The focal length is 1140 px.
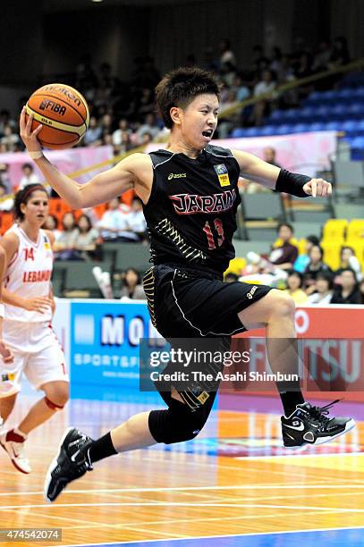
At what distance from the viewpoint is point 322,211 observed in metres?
16.7

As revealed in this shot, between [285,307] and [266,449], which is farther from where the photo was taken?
[266,449]

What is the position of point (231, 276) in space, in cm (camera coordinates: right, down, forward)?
(59, 4, 1382)

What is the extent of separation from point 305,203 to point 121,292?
3.33 meters

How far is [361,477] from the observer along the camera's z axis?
7.85m

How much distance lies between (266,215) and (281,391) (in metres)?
11.6

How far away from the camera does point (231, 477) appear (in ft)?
25.5

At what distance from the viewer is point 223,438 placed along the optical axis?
9914 millimetres

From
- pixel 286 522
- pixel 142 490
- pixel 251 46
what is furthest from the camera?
pixel 251 46

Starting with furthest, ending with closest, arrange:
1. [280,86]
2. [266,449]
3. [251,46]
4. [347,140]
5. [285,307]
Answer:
[251,46] → [280,86] → [347,140] → [266,449] → [285,307]

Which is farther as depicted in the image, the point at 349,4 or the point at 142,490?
the point at 349,4

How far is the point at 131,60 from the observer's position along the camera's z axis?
2944cm

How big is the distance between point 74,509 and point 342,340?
577cm

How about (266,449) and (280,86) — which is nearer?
(266,449)

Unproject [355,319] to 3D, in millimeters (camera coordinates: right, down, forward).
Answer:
(1796, 477, 11836)

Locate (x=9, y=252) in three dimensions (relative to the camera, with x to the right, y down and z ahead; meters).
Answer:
(-1.19, -0.14, 7.87)

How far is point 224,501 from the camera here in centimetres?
679

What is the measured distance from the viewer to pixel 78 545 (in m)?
5.40

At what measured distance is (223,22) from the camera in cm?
2794

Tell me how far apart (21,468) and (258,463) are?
1.85 metres

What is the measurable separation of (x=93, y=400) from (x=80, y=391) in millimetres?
882

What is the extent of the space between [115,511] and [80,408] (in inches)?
232

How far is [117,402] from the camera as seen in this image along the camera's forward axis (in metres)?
12.7
